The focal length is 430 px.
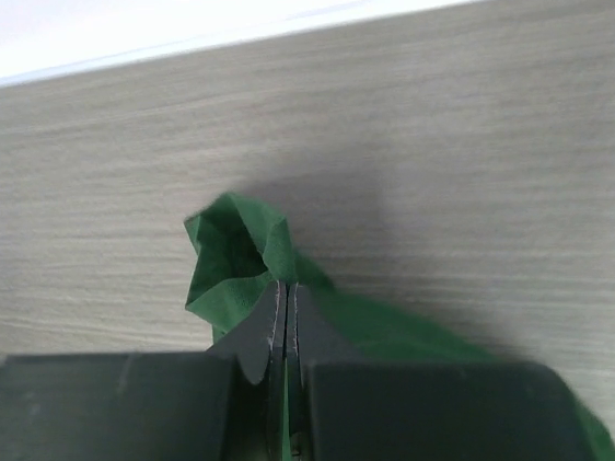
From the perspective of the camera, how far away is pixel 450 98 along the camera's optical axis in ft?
0.802

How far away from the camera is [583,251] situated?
0.712 feet

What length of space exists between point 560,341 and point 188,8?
0.300 meters

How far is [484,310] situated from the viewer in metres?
0.231

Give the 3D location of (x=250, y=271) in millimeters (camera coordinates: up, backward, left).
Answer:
(-25, -264, 36)

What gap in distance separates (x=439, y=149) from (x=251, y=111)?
0.412ft

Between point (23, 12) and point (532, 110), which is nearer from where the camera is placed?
point (532, 110)

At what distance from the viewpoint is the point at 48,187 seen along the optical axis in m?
0.352

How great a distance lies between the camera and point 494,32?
0.783 feet

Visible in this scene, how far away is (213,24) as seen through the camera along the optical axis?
0.992 ft

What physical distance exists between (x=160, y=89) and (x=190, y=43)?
0.040 meters

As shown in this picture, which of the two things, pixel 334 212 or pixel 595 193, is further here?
pixel 334 212

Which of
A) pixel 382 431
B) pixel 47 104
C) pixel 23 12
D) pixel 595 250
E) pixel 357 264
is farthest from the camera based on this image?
pixel 47 104

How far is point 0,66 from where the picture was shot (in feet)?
1.224

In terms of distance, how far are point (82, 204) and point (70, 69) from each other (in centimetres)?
11.6

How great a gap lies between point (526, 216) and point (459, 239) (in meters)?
0.036

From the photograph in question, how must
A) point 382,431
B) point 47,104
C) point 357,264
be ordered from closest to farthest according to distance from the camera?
1. point 382,431
2. point 357,264
3. point 47,104

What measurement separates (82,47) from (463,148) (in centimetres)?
30.1

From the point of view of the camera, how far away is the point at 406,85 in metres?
0.253

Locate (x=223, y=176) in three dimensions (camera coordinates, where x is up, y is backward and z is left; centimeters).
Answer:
(3.6, -29.3, 5.7)

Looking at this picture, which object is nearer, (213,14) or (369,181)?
(369,181)

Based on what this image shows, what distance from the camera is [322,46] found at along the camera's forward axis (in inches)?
10.79

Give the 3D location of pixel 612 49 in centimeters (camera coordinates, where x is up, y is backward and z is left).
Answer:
(9.0, -21.9, -15.2)
